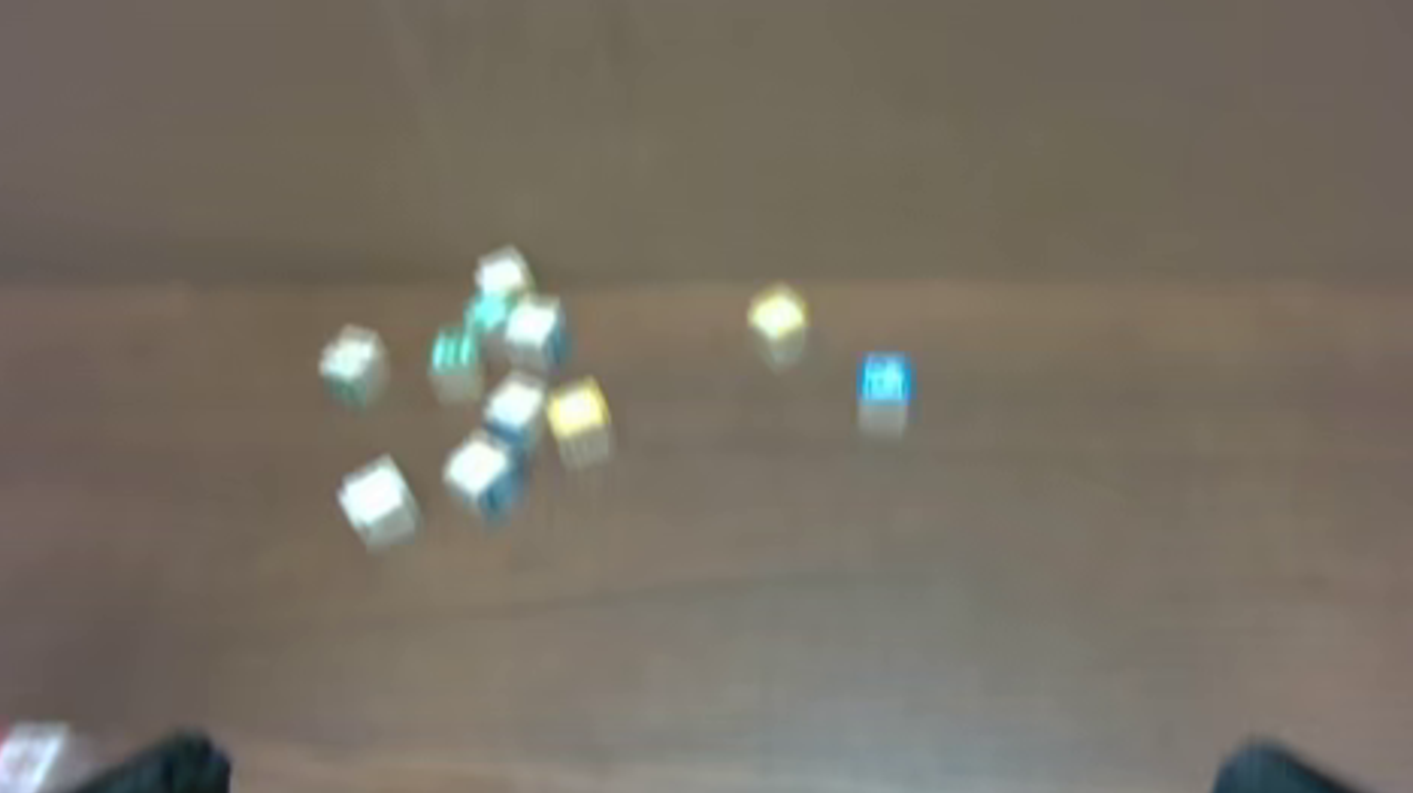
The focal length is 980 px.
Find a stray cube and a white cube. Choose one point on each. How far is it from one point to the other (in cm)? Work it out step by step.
Stray cube: pixel (379, 506), depth ≈ 57.0 cm
White cube: pixel (352, 364), depth ≈ 65.3 cm
Gap across the image ≈ 10.1 cm
Depth gap = 65.3 − 57.0 = 8.3 cm
Straight-line distance = √(gap across the image² + depth gap²) = √(10.1² + 8.3²) = 13.1 cm
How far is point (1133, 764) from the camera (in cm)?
45.7
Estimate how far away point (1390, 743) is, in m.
0.452
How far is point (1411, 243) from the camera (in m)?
0.666
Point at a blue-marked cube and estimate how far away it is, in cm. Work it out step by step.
Pixel: (885, 364)
Edges: (886, 355), (886, 434)
Apparent size = 434 − 355 = 79 px
True size ≈ 4.9 cm
Distance = focal length × true size ÷ apparent size = 980 × 4.9 ÷ 79 = 60.8 cm
